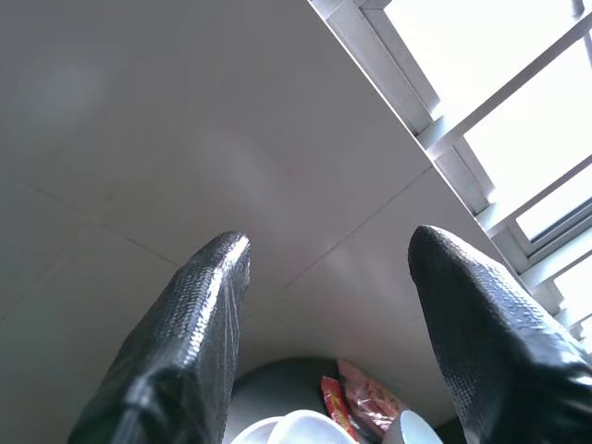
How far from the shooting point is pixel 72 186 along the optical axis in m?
0.295

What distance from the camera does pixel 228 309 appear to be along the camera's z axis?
75 millimetres

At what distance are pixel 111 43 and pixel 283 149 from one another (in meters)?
0.141

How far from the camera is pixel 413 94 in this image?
39.7 cm

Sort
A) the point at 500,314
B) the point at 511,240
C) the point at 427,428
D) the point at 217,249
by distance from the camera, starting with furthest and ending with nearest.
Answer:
the point at 511,240, the point at 427,428, the point at 217,249, the point at 500,314

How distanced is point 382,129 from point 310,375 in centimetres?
31.1

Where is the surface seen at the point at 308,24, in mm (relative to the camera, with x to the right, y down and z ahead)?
(8, -131, 257)

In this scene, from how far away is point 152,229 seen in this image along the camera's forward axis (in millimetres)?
333

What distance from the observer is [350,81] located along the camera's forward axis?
0.287 m

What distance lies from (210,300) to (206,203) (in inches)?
10.59

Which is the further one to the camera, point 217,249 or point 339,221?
point 339,221

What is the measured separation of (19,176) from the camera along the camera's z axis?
0.282 meters

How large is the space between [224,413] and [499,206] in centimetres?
53.7

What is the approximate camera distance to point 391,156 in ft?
1.112

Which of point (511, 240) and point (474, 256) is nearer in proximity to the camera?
point (474, 256)

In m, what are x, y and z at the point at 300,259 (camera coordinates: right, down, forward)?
(0.004, 0.046, 0.392)

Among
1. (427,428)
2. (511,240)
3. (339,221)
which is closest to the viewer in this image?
(339,221)

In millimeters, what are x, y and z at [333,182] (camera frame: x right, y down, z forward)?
(34, -30, 342)

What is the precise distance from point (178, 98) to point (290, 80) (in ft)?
0.272

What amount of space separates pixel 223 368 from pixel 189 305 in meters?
0.016

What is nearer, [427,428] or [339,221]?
[339,221]

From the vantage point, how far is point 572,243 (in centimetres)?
60.1

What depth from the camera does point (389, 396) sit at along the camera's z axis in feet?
1.689
